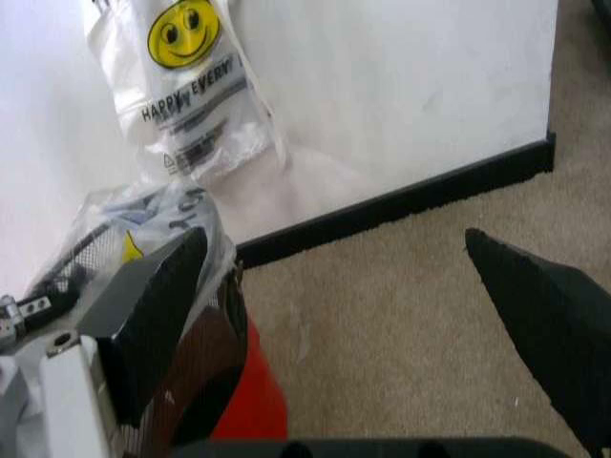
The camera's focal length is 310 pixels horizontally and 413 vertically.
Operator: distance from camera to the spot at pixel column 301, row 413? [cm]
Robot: approximately 44.5 cm
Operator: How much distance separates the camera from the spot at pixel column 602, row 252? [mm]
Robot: approximately 412 mm
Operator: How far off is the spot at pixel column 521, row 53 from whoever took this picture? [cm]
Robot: approximately 45.2 cm
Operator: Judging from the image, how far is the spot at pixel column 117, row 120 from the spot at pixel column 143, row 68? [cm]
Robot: approximately 13.3 cm
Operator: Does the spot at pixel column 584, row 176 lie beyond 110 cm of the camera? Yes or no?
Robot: no
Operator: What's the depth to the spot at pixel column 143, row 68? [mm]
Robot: approximately 446 mm
